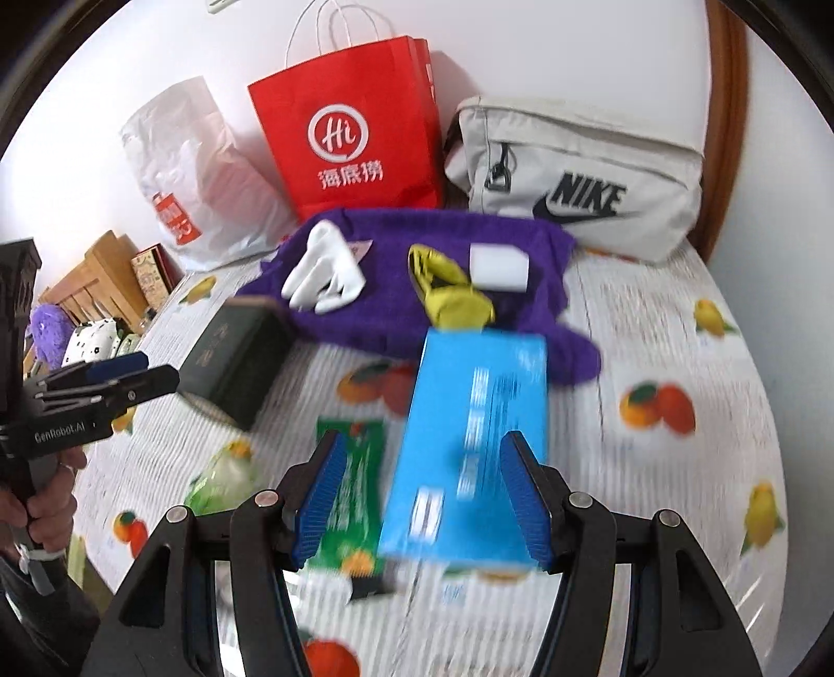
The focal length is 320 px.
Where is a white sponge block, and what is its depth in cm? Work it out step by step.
Location: (496, 266)
Endpoints: (469, 266), (528, 269)
Size in the image = √((528 − 469)² + (269 − 266)²) = 59 px
Physical size ≈ 5.2 cm
Distance = focal length × physical size / size in the image = 320 × 5.2 / 59 = 28.2 cm
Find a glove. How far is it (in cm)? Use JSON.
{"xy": [326, 280], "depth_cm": 34.6}
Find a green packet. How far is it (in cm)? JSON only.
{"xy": [354, 523], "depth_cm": 19.5}
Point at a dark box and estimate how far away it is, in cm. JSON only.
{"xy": [230, 370], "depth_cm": 23.9}
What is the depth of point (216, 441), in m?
0.264
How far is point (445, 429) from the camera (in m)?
0.185
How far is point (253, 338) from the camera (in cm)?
26.2
